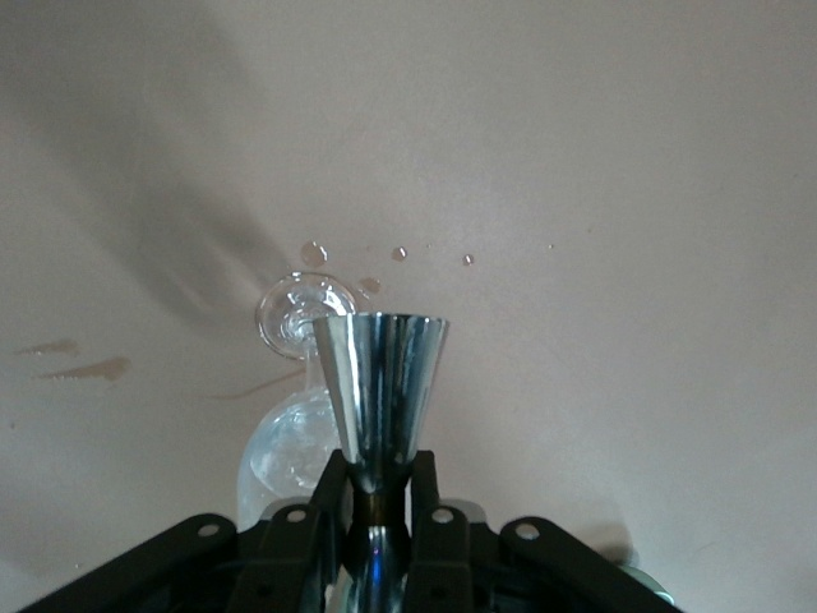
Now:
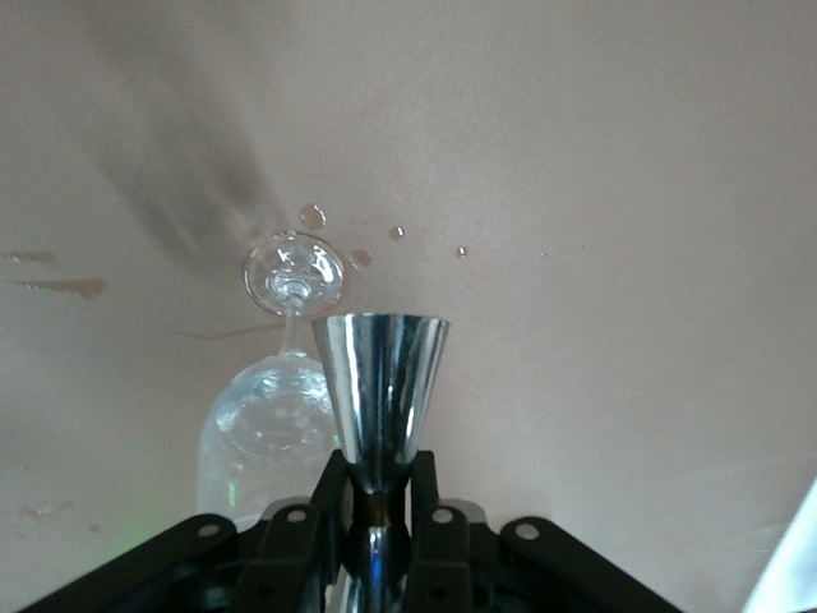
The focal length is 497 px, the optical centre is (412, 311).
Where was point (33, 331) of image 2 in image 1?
[66, 422]
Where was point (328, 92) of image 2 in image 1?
[304, 129]
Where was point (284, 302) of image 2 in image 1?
[301, 344]
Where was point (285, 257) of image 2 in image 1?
[295, 299]
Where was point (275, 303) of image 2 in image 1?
[294, 348]
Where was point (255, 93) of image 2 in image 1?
[236, 145]
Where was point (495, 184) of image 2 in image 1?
[487, 185]
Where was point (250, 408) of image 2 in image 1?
[280, 446]
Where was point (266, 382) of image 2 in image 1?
[293, 420]
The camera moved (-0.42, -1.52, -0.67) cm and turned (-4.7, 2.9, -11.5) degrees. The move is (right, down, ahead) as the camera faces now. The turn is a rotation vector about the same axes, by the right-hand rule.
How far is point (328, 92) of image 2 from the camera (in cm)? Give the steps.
Match in image 1: (304, 129)
Lens distortion: small
Corrected for the turn = (304, 129) rotated by (4.7, -2.9, 11.5) degrees = (318, 58)
Disparity in y = 58 - 92 = -34 px
Pixels from centre = 58 - 311 = -253 px
Depth = (focal length * move down - pixels from centre * move ahead) / disparity = (497 * (-1.52) - (-253) * (-0.67)) / (-34) = (-755.44 - 169.51) / (-34) = -924.95 / (-34) = 27.2 cm
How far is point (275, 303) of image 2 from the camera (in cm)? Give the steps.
Match in image 1: (294, 348)
Lens distortion: small
Corrected for the turn = (294, 348) rotated by (4.7, -2.9, 11.5) degrees = (266, 281)
Disparity in y = 281 - 303 = -22 px
Pixels from centre = 281 - 311 = -30 px
Depth = (focal length * move down - pixels from centre * move ahead) / disparity = (497 * (-1.52) - (-30) * (-0.67)) / (-22) = (-755.44 - 20.1) / (-22) = -775.54 / (-22) = 35.3 cm
